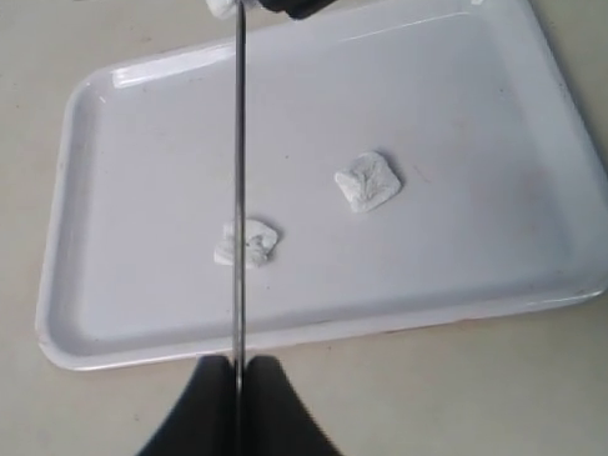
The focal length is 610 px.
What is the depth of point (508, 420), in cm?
23.1
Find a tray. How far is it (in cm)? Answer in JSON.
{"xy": [149, 139], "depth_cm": 34.6}
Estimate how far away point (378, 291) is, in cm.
26.6
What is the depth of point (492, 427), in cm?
23.1
